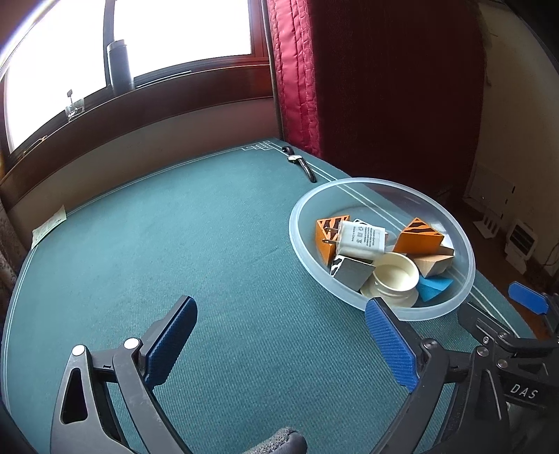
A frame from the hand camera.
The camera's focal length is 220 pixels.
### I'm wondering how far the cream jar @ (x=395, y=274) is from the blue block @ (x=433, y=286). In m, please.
0.042

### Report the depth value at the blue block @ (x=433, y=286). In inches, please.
6.4

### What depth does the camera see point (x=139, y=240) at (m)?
0.268

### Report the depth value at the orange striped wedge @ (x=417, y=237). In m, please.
0.188

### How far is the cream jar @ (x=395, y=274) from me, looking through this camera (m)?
0.191

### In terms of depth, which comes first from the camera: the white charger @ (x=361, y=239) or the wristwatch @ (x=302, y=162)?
white charger

